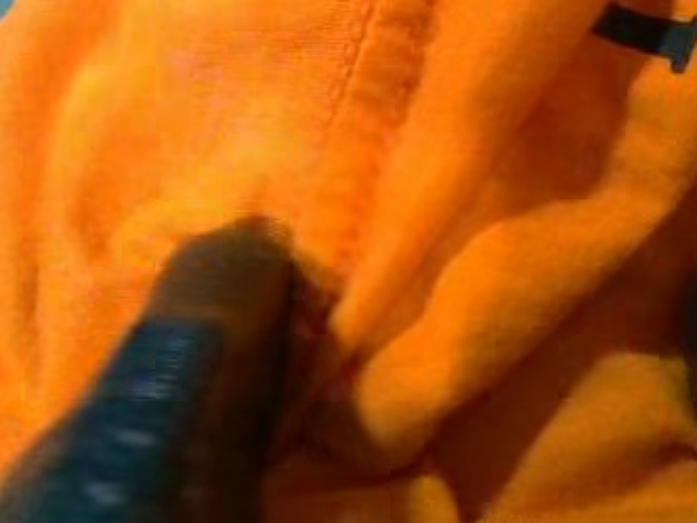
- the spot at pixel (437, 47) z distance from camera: 9.1 centimeters
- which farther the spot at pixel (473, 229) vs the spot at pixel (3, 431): the spot at pixel (3, 431)
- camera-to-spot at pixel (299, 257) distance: 9.8 centimeters
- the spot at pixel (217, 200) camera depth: 10.7 centimeters
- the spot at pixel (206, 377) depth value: 7.3 centimeters
